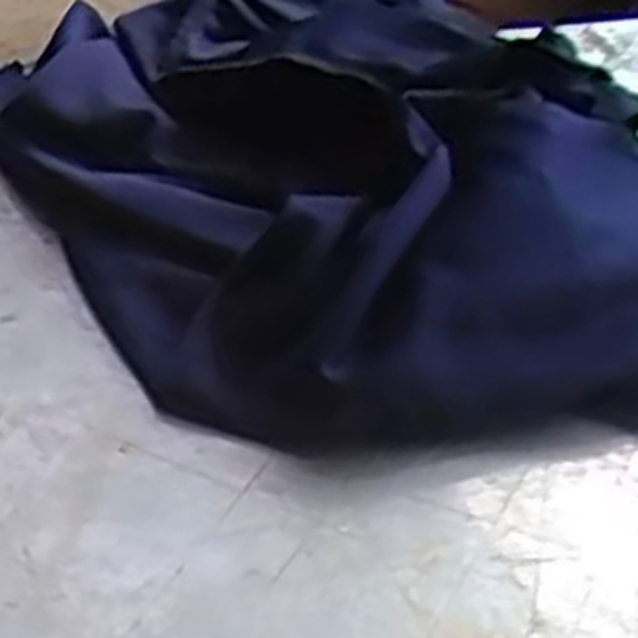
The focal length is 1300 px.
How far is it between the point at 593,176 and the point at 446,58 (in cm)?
7.1

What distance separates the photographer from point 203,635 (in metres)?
0.343

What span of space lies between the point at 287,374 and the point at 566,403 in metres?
0.094

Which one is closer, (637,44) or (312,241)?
(312,241)

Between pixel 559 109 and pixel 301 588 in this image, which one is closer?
pixel 301 588

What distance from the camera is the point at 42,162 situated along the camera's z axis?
498 mm

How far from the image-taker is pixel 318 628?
0.351 m

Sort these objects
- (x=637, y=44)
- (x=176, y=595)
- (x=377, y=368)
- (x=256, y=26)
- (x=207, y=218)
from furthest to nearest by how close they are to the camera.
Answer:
(x=637, y=44)
(x=256, y=26)
(x=207, y=218)
(x=377, y=368)
(x=176, y=595)

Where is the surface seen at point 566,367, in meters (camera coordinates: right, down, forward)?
(0.079, 0.016, 0.422)

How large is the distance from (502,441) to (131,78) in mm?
212

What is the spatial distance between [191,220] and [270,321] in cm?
5.7

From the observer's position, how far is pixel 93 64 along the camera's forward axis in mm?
517

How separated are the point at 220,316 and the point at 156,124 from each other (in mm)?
106

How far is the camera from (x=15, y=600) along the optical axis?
0.343 metres

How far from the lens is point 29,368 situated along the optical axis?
418 millimetres

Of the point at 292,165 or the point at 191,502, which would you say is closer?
the point at 191,502

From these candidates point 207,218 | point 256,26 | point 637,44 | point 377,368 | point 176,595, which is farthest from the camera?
point 637,44

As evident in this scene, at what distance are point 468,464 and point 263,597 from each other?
0.293 feet

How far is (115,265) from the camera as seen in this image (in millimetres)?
455

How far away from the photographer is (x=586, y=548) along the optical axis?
387 millimetres

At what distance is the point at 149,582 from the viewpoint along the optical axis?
355 mm

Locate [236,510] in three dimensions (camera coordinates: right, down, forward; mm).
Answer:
(-24, 57, 382)

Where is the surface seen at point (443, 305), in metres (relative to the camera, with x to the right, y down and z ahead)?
(0.038, -0.004, 0.400)
